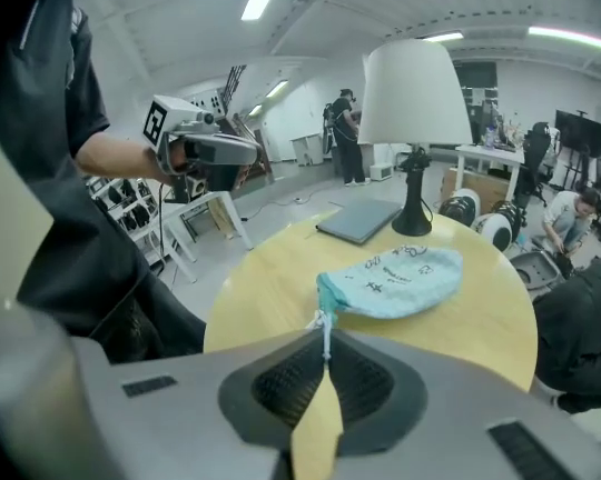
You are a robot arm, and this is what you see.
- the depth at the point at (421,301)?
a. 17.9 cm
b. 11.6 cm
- a
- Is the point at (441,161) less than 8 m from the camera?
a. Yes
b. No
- a
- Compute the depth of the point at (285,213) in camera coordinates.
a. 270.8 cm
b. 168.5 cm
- a
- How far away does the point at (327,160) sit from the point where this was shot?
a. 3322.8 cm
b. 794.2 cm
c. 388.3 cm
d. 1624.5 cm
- c
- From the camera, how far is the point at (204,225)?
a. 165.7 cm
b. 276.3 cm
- b
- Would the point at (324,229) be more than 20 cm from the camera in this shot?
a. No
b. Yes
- b
